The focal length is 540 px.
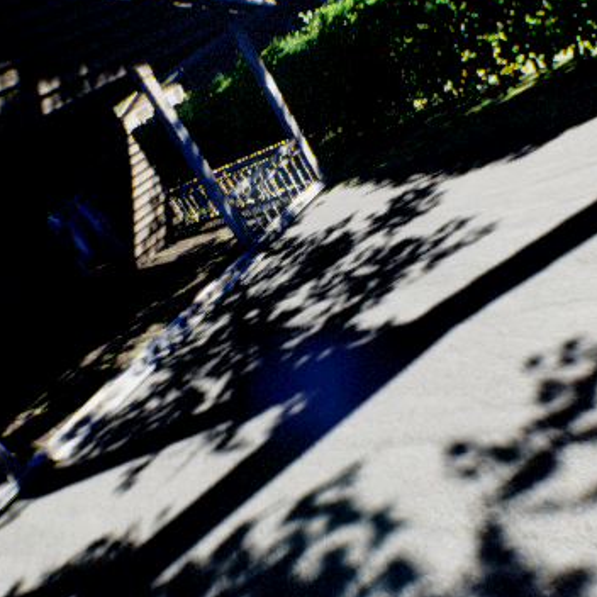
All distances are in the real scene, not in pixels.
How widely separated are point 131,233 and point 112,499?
905 centimetres

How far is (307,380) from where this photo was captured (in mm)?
5471

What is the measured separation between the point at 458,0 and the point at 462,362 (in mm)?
7538

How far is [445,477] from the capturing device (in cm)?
365

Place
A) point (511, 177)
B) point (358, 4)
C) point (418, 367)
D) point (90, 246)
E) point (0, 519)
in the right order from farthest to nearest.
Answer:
point (90, 246) → point (358, 4) → point (511, 177) → point (0, 519) → point (418, 367)

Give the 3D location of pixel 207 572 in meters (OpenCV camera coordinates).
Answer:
(-0.67, 1.99, 4.04)

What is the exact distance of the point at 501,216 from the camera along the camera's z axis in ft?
20.5

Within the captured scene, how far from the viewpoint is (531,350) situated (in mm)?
4213

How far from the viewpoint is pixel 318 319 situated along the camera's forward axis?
6.46m

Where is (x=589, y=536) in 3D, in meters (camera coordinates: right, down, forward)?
(1.50, 1.22, 2.88)

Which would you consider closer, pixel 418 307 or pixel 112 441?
pixel 418 307

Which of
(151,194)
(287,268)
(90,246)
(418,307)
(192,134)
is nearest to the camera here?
(418,307)

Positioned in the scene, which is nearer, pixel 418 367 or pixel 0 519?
pixel 418 367

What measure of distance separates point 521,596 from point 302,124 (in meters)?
13.4

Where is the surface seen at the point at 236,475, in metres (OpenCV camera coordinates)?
(-0.55, 1.53, 4.80)

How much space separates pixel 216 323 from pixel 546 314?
4836mm

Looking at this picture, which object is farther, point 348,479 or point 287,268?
point 287,268

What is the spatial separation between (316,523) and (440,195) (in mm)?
5232

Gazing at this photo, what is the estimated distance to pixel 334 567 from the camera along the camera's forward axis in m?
3.51

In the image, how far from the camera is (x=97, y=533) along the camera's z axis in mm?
5148

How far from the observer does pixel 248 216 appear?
1214 centimetres

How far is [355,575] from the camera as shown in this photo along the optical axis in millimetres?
3391

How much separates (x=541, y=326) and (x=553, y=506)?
65.3 inches
